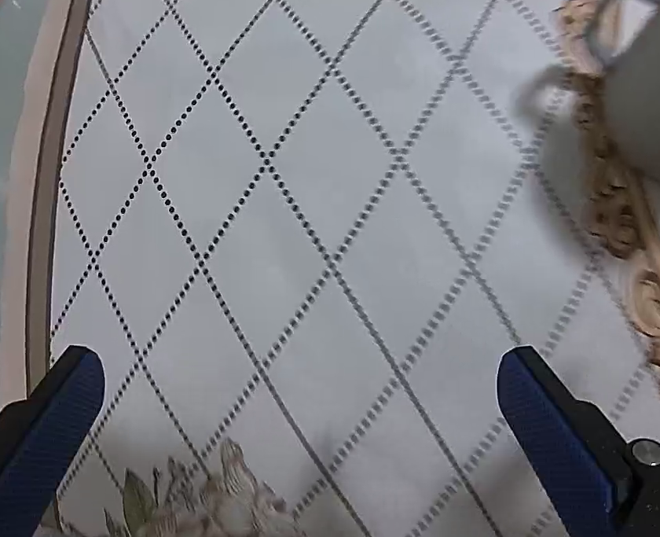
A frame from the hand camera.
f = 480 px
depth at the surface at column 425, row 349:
233 mm.
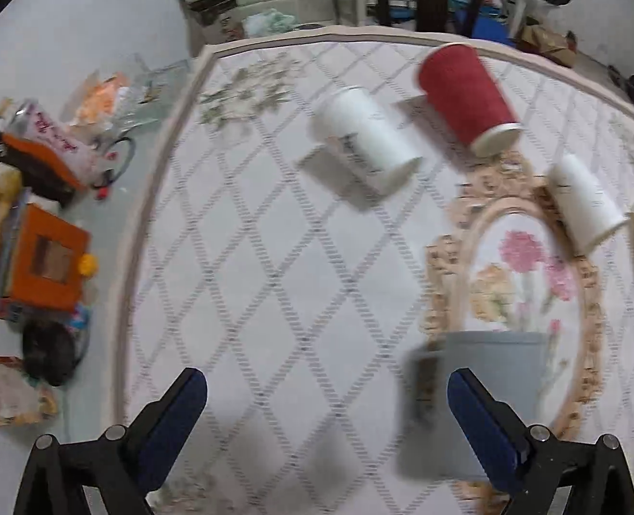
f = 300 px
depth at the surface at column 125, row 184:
351 mm.
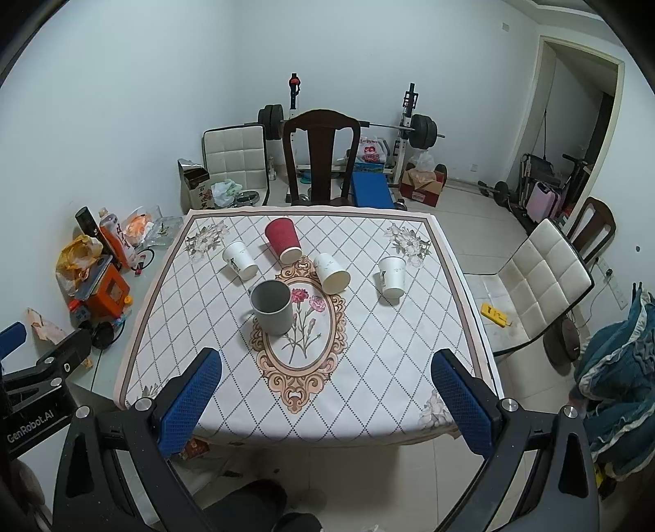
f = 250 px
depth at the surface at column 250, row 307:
594 mm.
